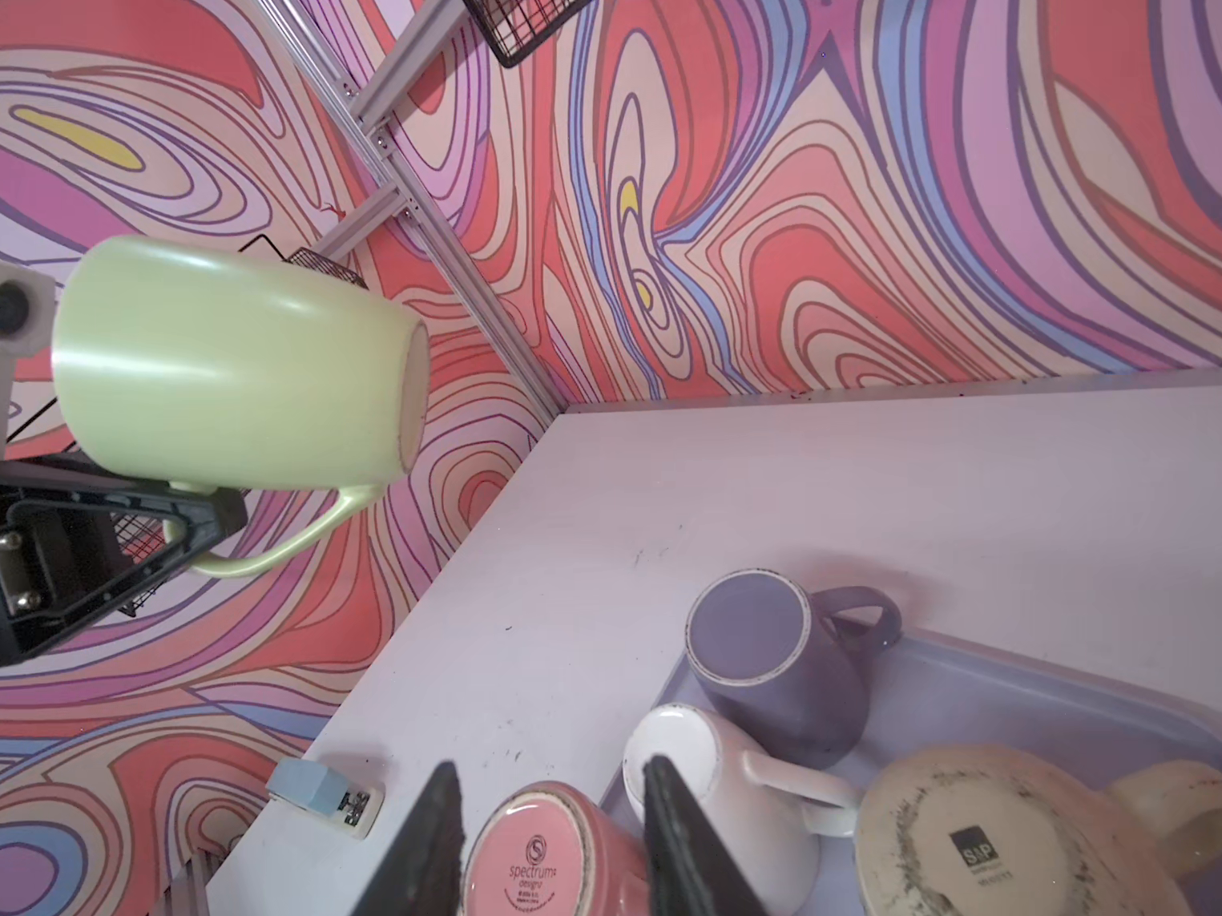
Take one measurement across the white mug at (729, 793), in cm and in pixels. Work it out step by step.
True size ≈ 11.6 cm
Opposite edges: (635, 727), (819, 857)
Apparent size = sqrt((819 - 635)^2 + (857 - 727)^2) = 225 px
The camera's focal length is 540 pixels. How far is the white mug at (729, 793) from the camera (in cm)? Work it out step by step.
Distance = focal length * true size / apparent size = 540 * 11.6 / 225 = 27.8 cm
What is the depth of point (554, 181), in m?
0.605
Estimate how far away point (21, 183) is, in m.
0.521
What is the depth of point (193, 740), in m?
0.633
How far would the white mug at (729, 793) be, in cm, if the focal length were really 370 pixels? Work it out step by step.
Distance = focal length * true size / apparent size = 370 * 11.6 / 225 = 19.1 cm
